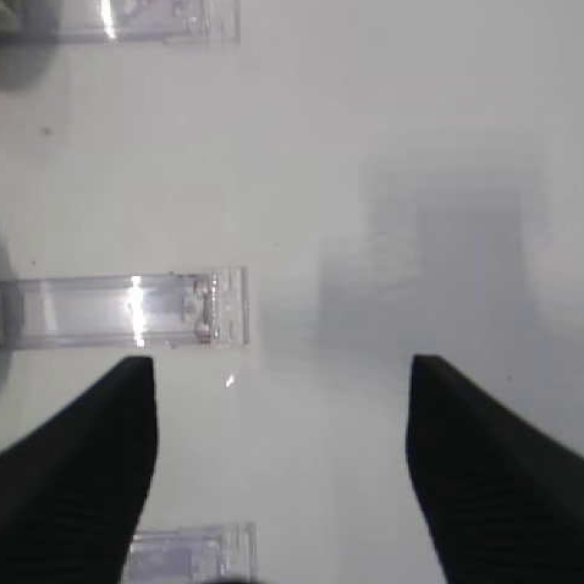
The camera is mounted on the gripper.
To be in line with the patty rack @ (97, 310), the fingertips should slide 3.6 in left.
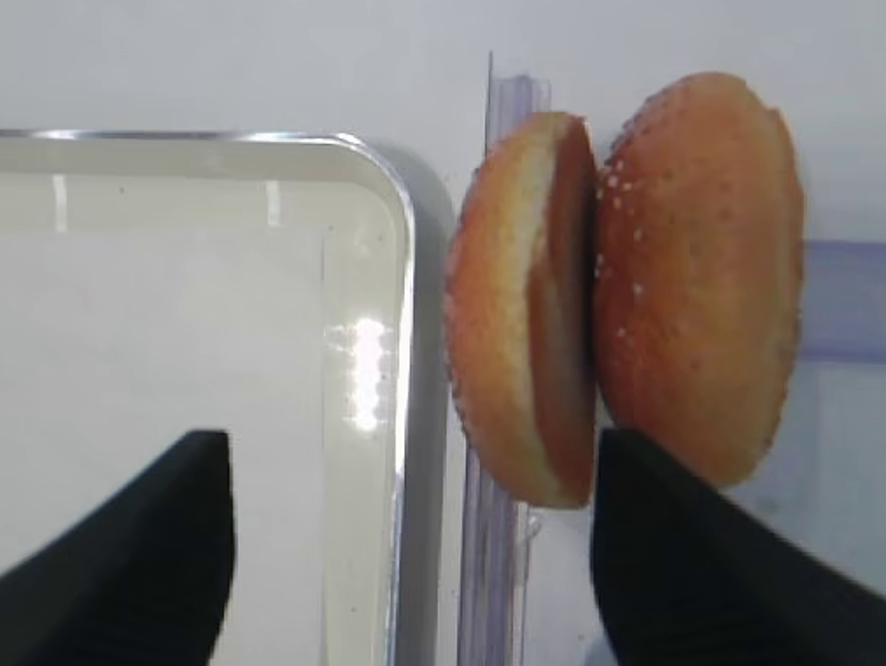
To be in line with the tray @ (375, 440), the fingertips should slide 0.4 in left.
